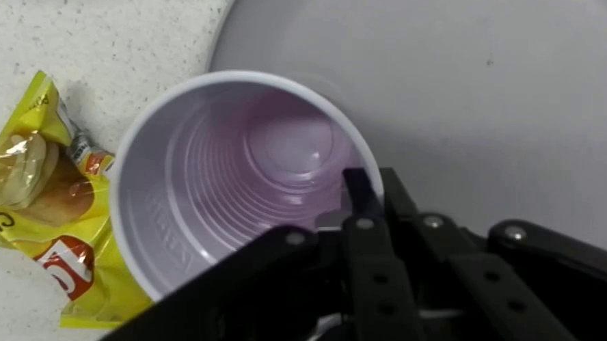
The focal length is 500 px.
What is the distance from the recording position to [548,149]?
278 mm

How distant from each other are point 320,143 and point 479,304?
178mm

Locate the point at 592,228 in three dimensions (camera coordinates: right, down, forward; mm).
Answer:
(161, 32, 289)

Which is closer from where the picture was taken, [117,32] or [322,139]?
[322,139]

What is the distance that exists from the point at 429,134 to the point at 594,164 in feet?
0.290

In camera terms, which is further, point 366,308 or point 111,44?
point 111,44

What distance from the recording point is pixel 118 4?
279mm

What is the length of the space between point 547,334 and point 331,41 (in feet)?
0.700

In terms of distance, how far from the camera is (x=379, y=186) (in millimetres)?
155

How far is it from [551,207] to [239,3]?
0.679 ft

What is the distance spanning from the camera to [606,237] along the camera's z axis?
0.946 ft

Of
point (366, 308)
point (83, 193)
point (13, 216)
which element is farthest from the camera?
point (83, 193)

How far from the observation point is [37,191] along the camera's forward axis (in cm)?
26.0

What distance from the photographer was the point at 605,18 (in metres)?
0.255

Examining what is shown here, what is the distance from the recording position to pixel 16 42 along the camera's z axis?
0.291 metres

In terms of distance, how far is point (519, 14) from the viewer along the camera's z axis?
259mm

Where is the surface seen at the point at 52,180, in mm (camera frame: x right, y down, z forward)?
(-137, 6, 267)
